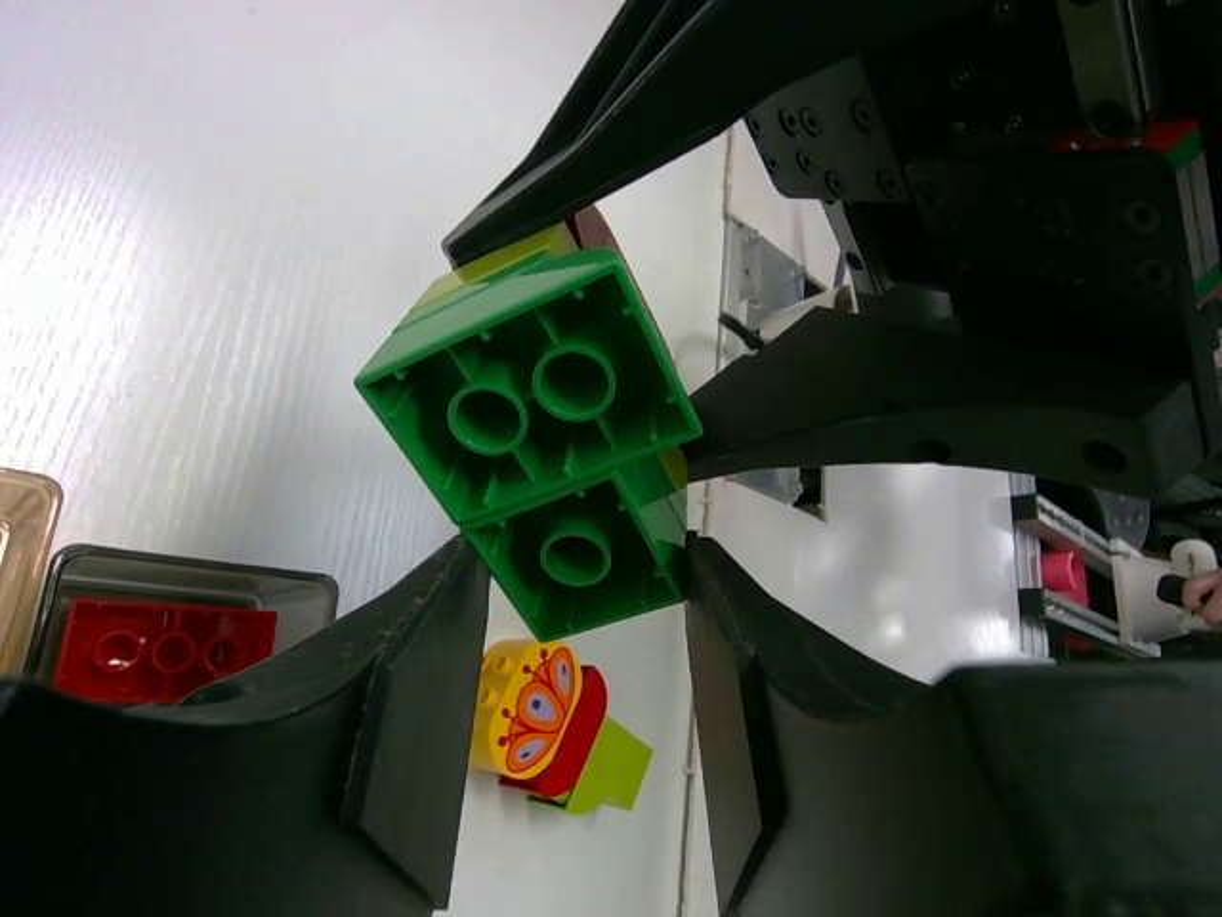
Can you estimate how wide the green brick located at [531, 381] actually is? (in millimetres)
About 46 mm.
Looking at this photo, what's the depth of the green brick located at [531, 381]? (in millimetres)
About 122 mm.
